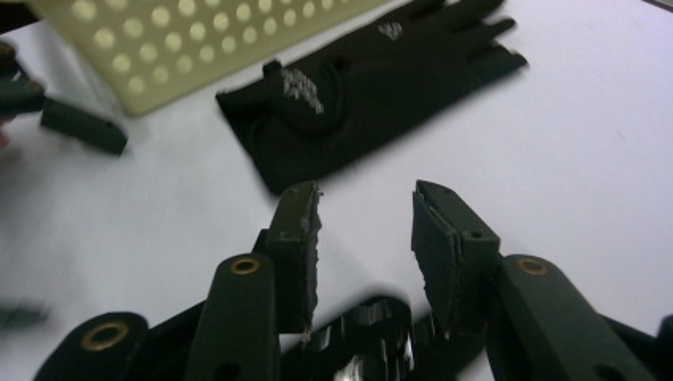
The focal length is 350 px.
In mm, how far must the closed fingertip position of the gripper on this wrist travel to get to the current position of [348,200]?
66

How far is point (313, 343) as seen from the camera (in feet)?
0.427

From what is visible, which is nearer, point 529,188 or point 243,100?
point 529,188

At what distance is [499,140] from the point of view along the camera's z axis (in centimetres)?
19.2

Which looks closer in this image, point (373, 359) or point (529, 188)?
point (373, 359)

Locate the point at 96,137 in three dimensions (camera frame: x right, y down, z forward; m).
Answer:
(-0.133, -0.029, 0.189)

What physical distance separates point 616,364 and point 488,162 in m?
0.151

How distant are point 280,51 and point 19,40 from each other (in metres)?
0.205

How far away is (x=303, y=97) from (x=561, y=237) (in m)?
0.149

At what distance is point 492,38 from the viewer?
234 millimetres

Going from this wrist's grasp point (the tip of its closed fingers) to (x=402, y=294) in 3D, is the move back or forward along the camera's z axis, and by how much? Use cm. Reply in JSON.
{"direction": "forward", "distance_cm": 4.0}

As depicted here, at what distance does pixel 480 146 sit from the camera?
190 mm

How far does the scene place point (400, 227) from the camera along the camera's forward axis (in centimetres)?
16.8

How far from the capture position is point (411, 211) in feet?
0.565

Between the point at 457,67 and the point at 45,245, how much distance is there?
253 millimetres

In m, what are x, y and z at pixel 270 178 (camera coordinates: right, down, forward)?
(-0.035, -0.006, 0.183)

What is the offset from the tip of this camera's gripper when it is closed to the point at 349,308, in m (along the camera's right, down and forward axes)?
(-0.003, 0.045, 0.038)

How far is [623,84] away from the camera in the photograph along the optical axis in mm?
209

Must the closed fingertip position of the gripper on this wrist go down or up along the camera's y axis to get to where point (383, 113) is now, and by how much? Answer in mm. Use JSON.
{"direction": "up", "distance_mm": 51}

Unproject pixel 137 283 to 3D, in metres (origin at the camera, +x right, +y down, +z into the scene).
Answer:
(-0.094, 0.044, 0.162)

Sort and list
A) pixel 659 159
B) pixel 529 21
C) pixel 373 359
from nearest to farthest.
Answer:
pixel 373 359 → pixel 659 159 → pixel 529 21

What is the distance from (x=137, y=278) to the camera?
6.43 inches

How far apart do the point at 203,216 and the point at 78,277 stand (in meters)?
0.064

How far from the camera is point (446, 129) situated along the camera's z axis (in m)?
0.198

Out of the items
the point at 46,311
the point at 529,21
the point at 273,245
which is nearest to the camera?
the point at 273,245

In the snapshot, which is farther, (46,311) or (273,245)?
(46,311)

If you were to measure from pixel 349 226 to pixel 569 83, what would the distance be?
16.6 cm
